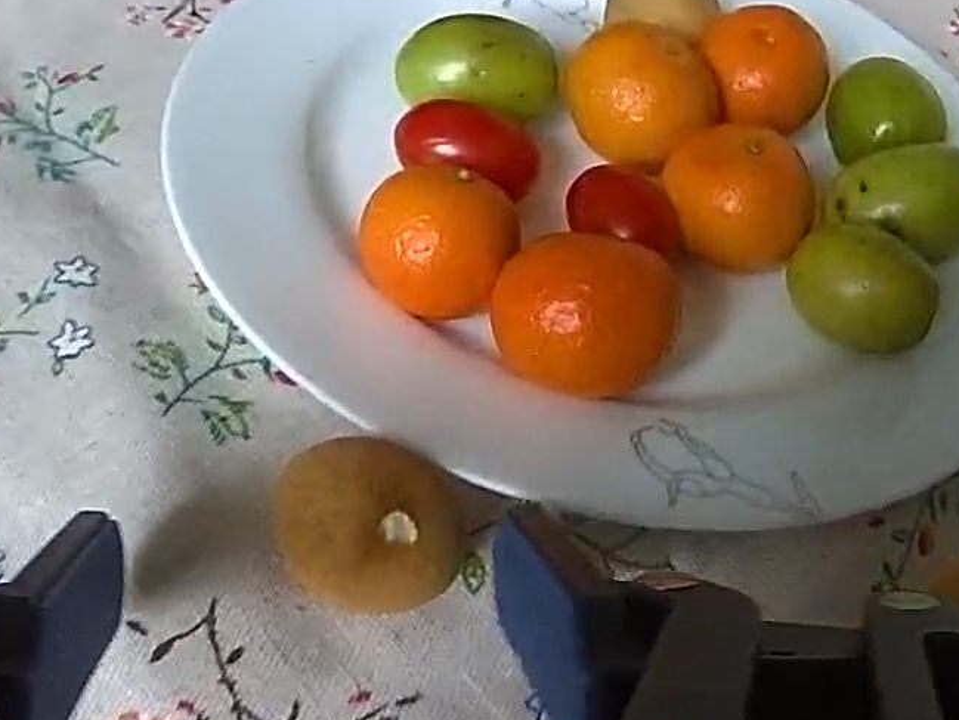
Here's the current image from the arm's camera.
Which vertical edge of the frame is the closest one to the white plate at column 253, row 164, right or left?
A: right B: left
B
Which half, bottom or top, does the white plate at column 253, row 164 occupy after the frame is given a three-quarter turn clockwise?
A: top B: bottom
B
